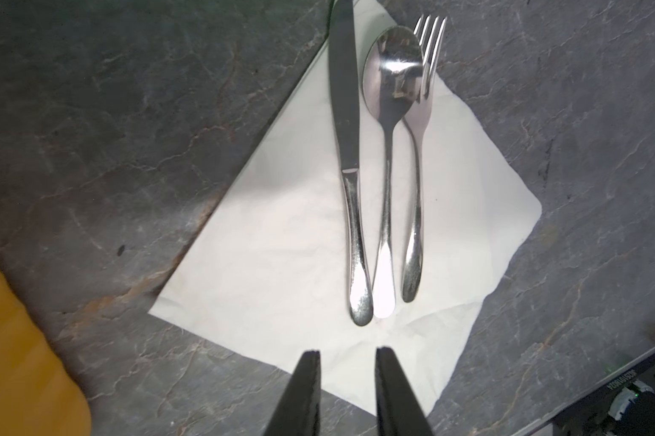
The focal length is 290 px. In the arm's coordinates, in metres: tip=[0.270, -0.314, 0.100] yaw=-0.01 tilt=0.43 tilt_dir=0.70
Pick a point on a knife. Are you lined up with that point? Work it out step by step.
Knife: at (346, 131)
Where the gripper would land: (293, 269)
Gap right in the picture ≈ 0.031 m
Gap up in the picture ≈ 0.075 m
Picture right, in the arm's axes = (cos(yaw), sin(yaw)) = (cos(-0.01), sin(-0.01)) = (1.000, -0.010)
Picture up, in the arm's axes = (-sin(yaw), cos(yaw)) = (0.010, 1.000)
Move = gap right * picture right + gap up * picture up = 0.031 * (1.000, -0.010) + 0.075 * (0.010, 1.000) = (0.032, 0.075) m
Goal = tip + move = (0.270, -0.314) + (0.032, 0.075) = (0.302, -0.239) m
Distance to move = sqrt(0.032^2 + 0.075^2) = 0.082 m
Lined up (within 0.02 m)? 0.082 >= 0.02, so no
